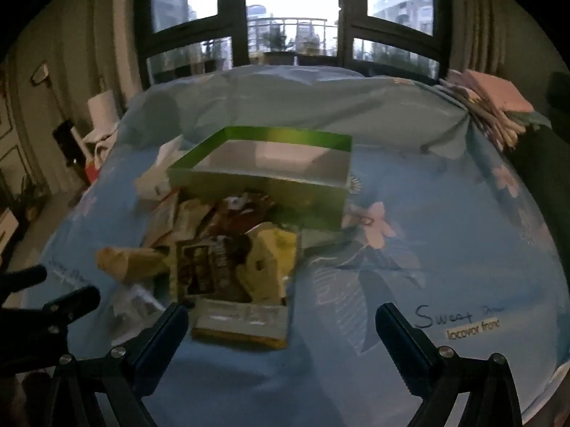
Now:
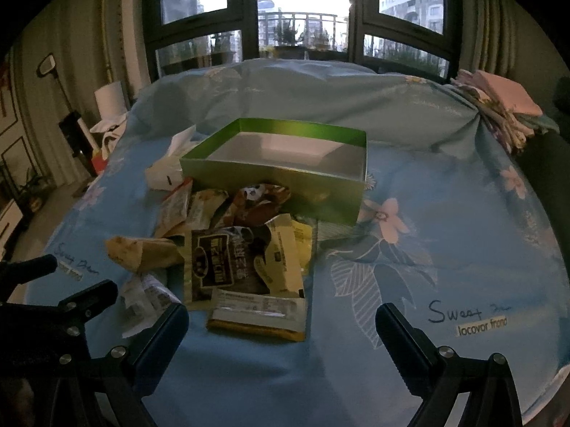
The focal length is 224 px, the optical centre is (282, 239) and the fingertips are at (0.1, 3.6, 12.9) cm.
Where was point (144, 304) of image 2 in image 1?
[131, 312]
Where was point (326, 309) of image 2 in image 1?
[309, 316]
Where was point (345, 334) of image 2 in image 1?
[328, 341]
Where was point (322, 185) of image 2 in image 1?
[306, 192]
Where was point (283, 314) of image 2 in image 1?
[265, 321]
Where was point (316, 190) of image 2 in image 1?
[301, 197]
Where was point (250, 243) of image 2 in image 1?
[232, 253]
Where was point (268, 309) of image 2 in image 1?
[250, 316]
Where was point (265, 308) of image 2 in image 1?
[247, 316]
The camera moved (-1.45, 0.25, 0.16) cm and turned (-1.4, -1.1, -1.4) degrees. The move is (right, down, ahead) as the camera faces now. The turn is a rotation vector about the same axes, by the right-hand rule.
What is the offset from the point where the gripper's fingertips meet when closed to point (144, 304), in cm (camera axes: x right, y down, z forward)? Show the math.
In image 1: (131, 312)
Lens distortion: too large to triangulate
Depth ≈ 17.6 cm
Right of the camera ≈ -13.1 cm
Down from the camera ≈ 6.1 cm
Offset = (right, down, depth) − fingertips = (-13.1, 6.1, 17.6) − (0.1, 3.6, 12.9) = (-13.2, 2.5, 4.7) cm
If I closed now, would that point be between the fingertips? no
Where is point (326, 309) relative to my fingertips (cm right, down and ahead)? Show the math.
In image 1: (309, 316)
Lens distortion: too large to triangulate
Depth ≈ 20.3 cm
Right of the camera ≈ 4.2 cm
Down from the camera ≈ 6.6 cm
Offset = (right, down, depth) − fingertips = (4.2, 6.6, 20.3) − (0.1, 3.6, 12.9) = (4.1, 3.0, 7.4) cm
If I closed now, would that point be between the fingertips? no
